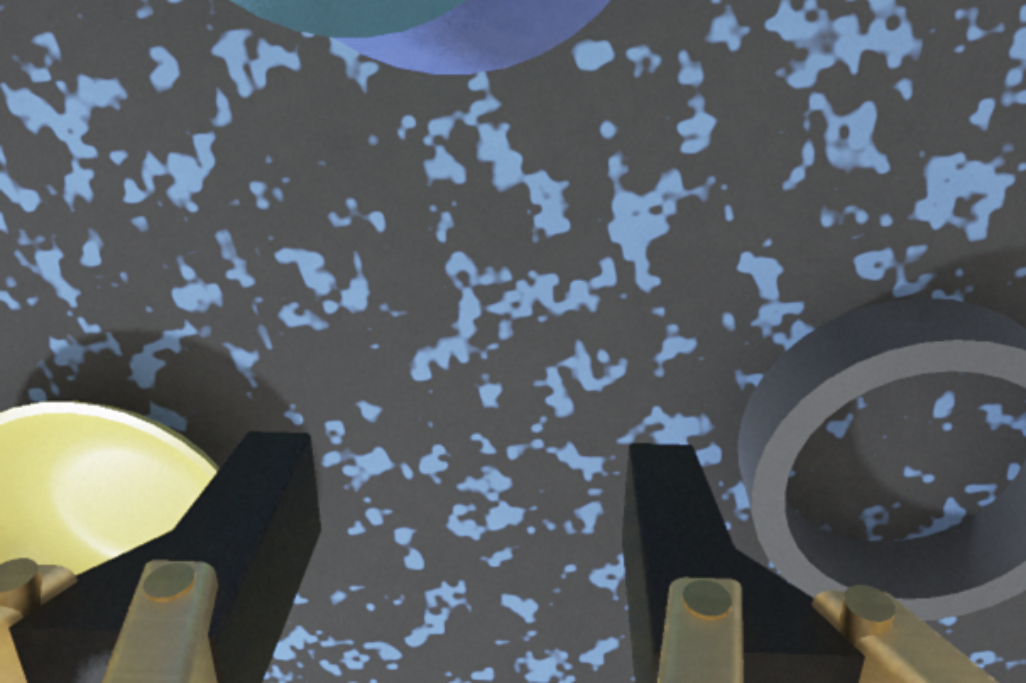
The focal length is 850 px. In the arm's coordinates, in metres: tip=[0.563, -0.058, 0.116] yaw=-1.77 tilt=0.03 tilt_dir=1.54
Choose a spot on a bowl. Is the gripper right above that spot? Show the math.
Bowl: pixel (90, 482)
Going straight down, the gripper lands at: (529, 189)
Error right in the picture ~ -0.136 m
Error up in the picture ~ -0.101 m
Picture right, in the arm's axes = (cos(yaw), sin(yaw)) = (cos(-1.77), sin(-1.77)) = (-0.198, -0.980)
Picture up, in the arm's axes = (-sin(yaw), cos(yaw)) = (0.980, -0.198)
Move = error right * picture right + error up * picture up = -0.136 * (-0.198, -0.980) + (-0.101) * (0.980, -0.198) = (-0.072, 0.153) m
Goal = tip + move = (0.563, -0.058) + (-0.072, 0.153) = (0.491, 0.095) m
Distance to move = sqrt((-0.072)**2 + 0.153**2) = 0.169 m
Lined up (within 0.02 m)? 0.169 >= 0.02, so no
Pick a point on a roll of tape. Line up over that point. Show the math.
Roll of tape: pixel (962, 550)
Going straight down, the gripper lands at: (529, 189)
Error right in the picture ~ 0.132 m
Error up in the picture ~ -0.104 m
Picture right, in the arm's axes = (cos(yaw), sin(yaw)) = (cos(-1.77), sin(-1.77)) = (-0.198, -0.980)
Picture up, in the arm's axes = (-sin(yaw), cos(yaw)) = (0.980, -0.198)
Move = error right * picture right + error up * picture up = 0.132 * (-0.198, -0.980) + (-0.104) * (0.980, -0.198) = (-0.128, -0.109) m
Goal = tip + move = (0.563, -0.058) + (-0.128, -0.109) = (0.435, -0.167) m
Distance to move = sqrt((-0.128)**2 + (-0.109)**2) = 0.168 m
Lined up before the move (within 0.02 m)? 0.168 >= 0.02, so no
